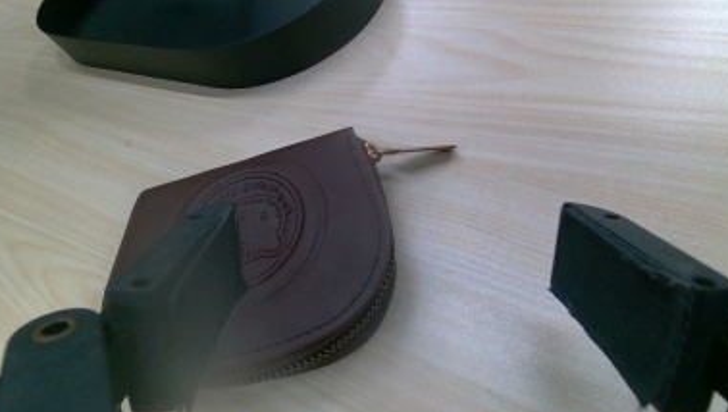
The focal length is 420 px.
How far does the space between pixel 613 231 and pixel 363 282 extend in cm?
7.3

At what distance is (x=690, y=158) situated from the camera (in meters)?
0.147

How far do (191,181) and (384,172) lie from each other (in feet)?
0.265

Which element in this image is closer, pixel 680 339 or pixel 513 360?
pixel 680 339

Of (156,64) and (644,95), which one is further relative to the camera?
(156,64)

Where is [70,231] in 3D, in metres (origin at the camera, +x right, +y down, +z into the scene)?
(-0.155, 0.014, 0.218)

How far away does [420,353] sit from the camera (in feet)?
0.456

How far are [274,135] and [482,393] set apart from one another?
0.490 feet

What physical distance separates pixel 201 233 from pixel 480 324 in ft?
0.317

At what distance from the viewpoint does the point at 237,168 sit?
0.555 ft

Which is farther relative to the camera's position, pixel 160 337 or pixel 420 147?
pixel 420 147

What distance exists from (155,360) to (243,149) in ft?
0.529

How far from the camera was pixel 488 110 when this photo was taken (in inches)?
7.19

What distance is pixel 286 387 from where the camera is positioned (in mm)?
145

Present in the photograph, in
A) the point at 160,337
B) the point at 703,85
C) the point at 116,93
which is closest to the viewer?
the point at 160,337

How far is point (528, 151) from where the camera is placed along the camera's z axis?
166 mm

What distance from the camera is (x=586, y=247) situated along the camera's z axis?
8.5cm

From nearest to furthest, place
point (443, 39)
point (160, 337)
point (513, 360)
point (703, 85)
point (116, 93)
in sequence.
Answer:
point (160, 337)
point (513, 360)
point (703, 85)
point (443, 39)
point (116, 93)

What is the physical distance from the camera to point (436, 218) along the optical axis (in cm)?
16.3

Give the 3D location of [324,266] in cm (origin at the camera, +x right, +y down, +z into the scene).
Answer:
(-1.3, 2.0, 13.7)

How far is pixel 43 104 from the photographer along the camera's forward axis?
0.301 metres

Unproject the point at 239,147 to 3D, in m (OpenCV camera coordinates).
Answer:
(-0.064, -0.030, 0.215)

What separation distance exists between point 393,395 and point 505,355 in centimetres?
3.8
